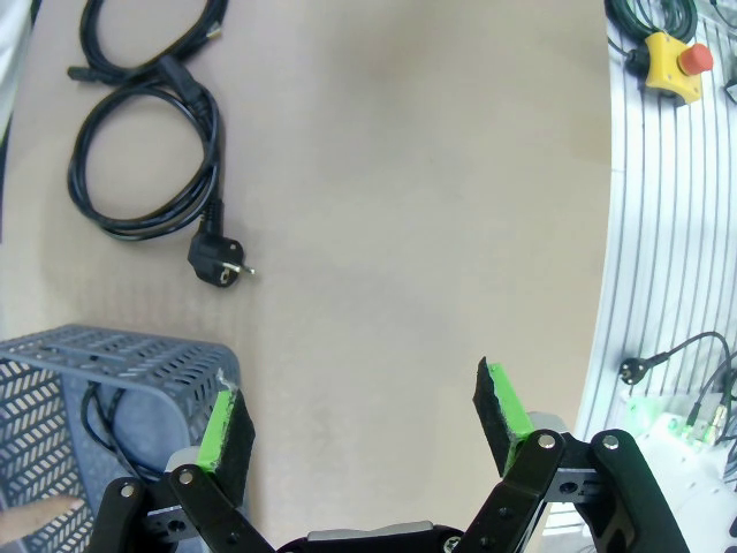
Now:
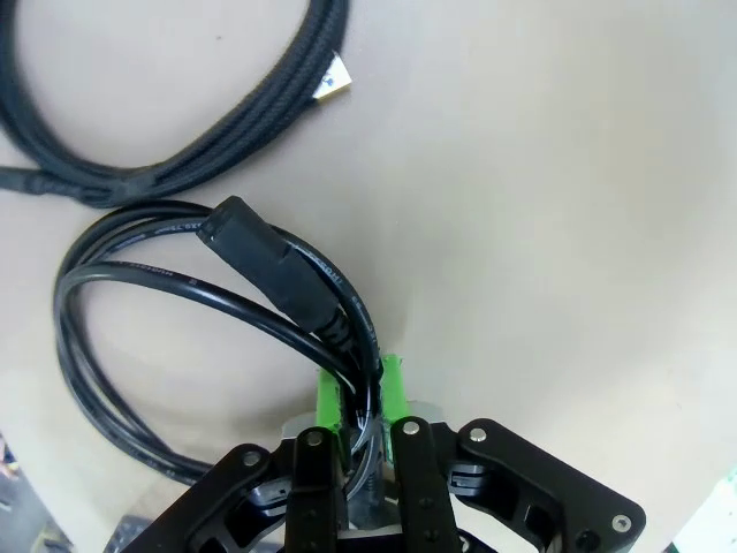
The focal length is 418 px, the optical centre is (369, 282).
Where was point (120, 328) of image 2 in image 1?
[108, 150]
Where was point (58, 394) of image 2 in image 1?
[57, 208]
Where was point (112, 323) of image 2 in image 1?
[105, 148]
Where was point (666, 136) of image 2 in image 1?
[372, 29]
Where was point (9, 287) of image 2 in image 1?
[56, 139]
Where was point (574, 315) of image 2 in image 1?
[330, 121]
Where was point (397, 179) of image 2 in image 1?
[237, 64]
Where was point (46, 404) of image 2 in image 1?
[46, 220]
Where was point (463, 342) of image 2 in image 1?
[268, 138]
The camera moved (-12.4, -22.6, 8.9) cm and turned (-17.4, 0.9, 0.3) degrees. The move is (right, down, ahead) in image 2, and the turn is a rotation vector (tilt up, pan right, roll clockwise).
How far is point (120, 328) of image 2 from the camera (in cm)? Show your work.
Same point in image 1: (108, 150)
Lens distortion: too large to triangulate
Estimated depth ≈ 16.9 cm
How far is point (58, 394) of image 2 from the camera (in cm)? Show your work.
Same point in image 1: (57, 208)
Lens distortion: too large to triangulate
Estimated depth ≈ 18.9 cm
